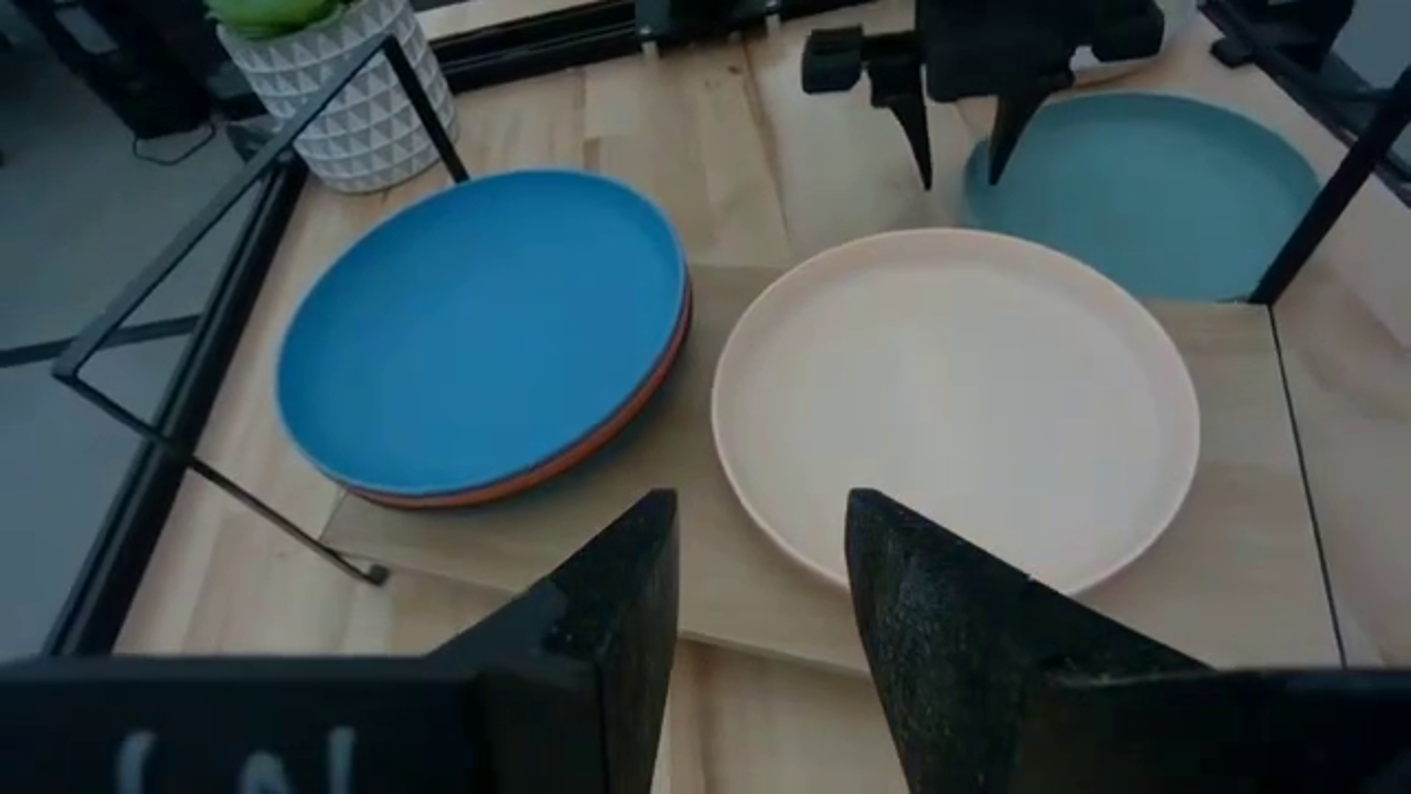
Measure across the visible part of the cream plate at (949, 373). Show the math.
True size ~ 18.7 cm
Opposite edges: (712, 402), (1197, 416)
Size in pixels = sqrt((1197 - 712)**2 + (416 - 402)**2) = 485 px
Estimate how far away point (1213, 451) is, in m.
0.281
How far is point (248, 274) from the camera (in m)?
0.516
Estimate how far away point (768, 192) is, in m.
0.487
